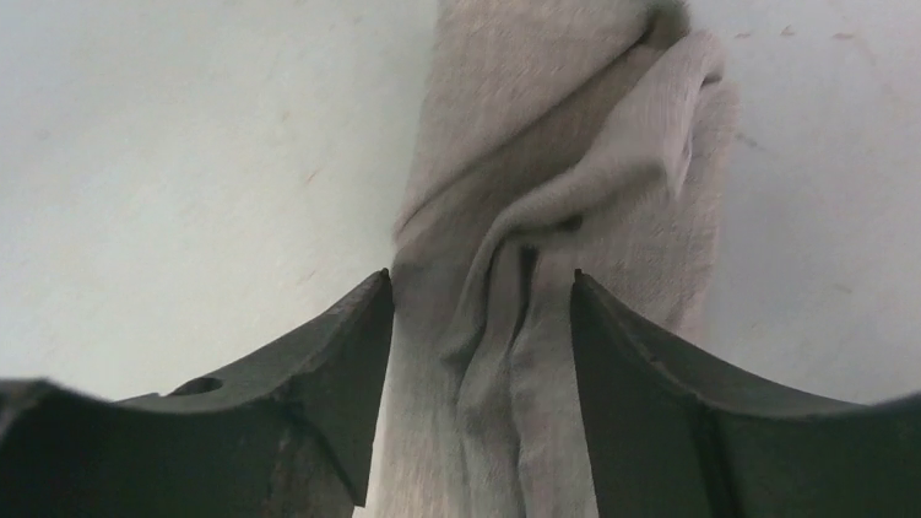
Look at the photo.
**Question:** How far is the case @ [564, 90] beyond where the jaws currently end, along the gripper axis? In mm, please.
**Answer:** 32mm.

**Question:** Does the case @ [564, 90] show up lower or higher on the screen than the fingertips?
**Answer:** Higher.

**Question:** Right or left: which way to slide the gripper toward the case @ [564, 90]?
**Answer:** Right.

